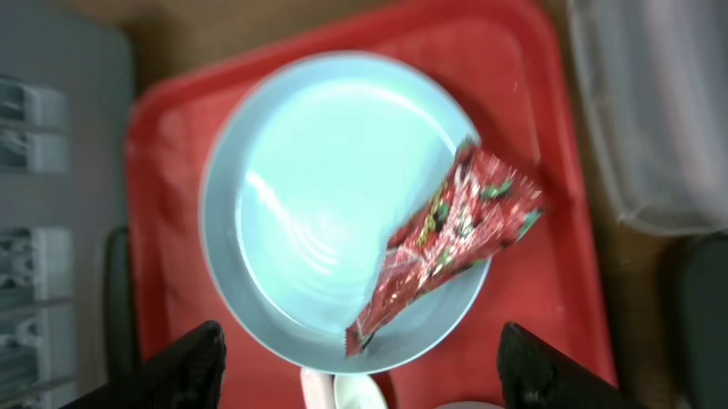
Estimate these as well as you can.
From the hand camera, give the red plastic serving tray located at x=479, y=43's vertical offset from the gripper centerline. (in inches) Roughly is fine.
Nudge it 3in up.

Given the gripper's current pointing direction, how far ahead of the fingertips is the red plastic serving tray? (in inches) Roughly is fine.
The red plastic serving tray: 6in.

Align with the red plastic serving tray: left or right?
Looks like right.

